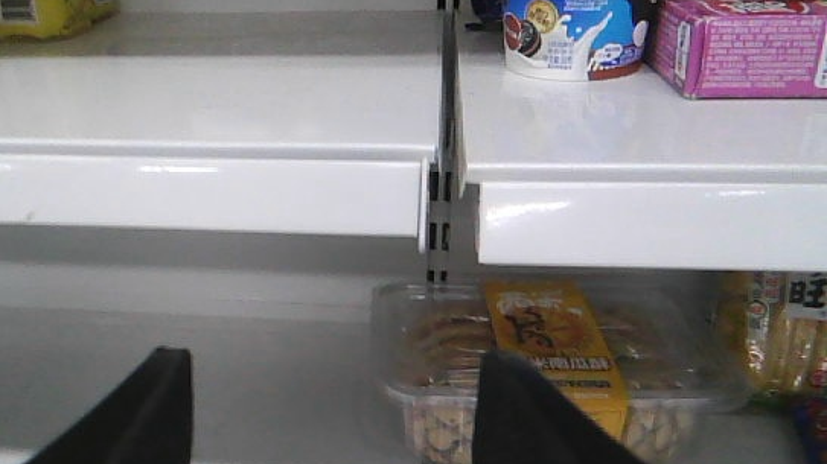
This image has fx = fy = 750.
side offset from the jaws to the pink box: right 16.7 centimeters
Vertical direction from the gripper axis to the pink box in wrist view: up
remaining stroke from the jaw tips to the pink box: 21.5 centimeters
